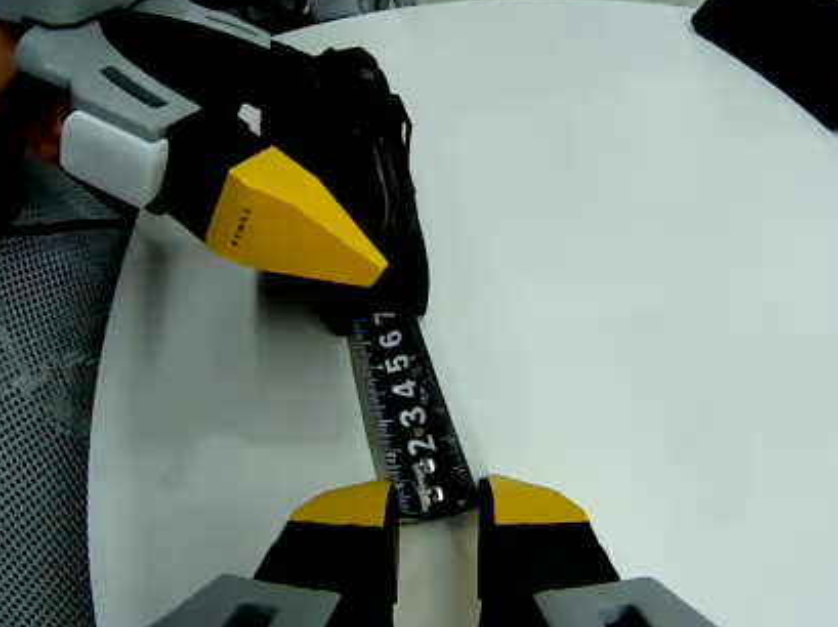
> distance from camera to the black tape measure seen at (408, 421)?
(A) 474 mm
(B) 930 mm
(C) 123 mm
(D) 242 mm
C
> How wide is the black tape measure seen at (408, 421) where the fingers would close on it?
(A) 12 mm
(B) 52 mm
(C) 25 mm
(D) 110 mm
C
